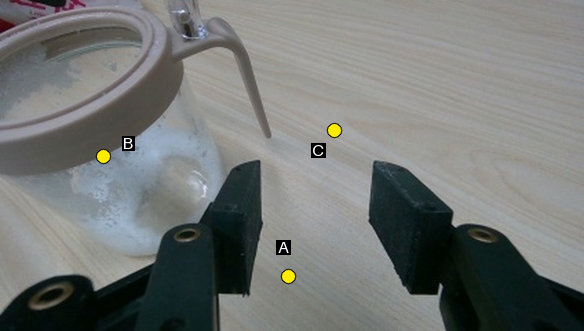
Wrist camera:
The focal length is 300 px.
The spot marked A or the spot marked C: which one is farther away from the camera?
The spot marked C.

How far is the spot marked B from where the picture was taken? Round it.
4 inches.

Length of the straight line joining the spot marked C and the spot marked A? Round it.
4 inches.

